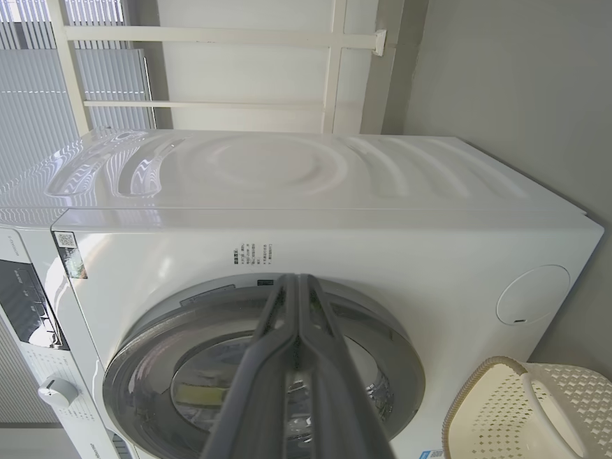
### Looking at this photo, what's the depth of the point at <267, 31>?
99.1 cm

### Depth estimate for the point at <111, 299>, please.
37.1 cm

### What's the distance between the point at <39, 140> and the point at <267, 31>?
87.1 cm

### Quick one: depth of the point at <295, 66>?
109.4 cm

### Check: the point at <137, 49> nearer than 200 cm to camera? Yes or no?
yes

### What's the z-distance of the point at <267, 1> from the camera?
98.2 cm

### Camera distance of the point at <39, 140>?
112.5 cm

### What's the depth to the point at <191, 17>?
97.4 cm

